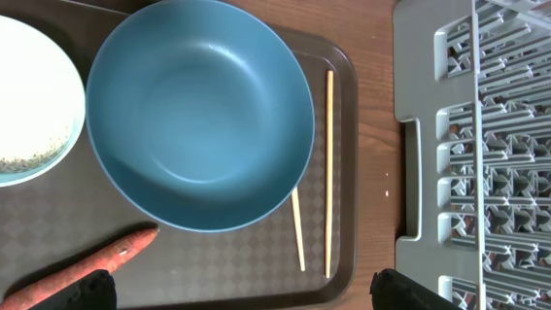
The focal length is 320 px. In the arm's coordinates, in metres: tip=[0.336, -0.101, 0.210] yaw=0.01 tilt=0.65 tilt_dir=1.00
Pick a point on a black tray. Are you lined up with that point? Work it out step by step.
Black tray: at (10, 232)
Going straight down, the gripper lands at: (152, 228)
Error right in the picture ~ -0.110 m
Error up in the picture ~ -0.002 m
Picture right, in the arm's axes = (cos(yaw), sin(yaw)) = (cos(0.01), sin(0.01)) = (1.000, 0.010)
Picture up, in the arm's axes = (-sin(yaw), cos(yaw)) = (-0.010, 1.000)
Move = error right * picture right + error up * picture up = -0.110 * (1.000, 0.010) + (-0.002) * (-0.010, 1.000) = (-0.110, -0.003) m
Goal = tip + move = (0.336, -0.101) + (-0.110, -0.003) = (0.226, -0.104) m
Distance to move = sqrt((-0.110)**2 + (-0.003)**2) = 0.110 m
Lined up (within 0.02 m)? 0.110 >= 0.02, so no
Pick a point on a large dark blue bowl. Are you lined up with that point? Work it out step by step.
Large dark blue bowl: at (202, 122)
Going straight down, the gripper lands at: (152, 228)
Error right in the picture ~ 0.046 m
Error up in the picture ~ 0.103 m
Picture right, in the arm's axes = (cos(yaw), sin(yaw)) = (cos(0.01), sin(0.01)) = (1.000, 0.010)
Picture up, in the arm's axes = (-sin(yaw), cos(yaw)) = (-0.010, 1.000)
Move = error right * picture right + error up * picture up = 0.046 * (1.000, 0.010) + 0.103 * (-0.010, 1.000) = (0.045, 0.103) m
Goal = tip + move = (0.336, -0.101) + (0.045, 0.103) = (0.381, 0.002) m
Distance to move = sqrt(0.045**2 + 0.103**2) = 0.112 m
Lined up (within 0.02 m)? 0.112 >= 0.02, so no
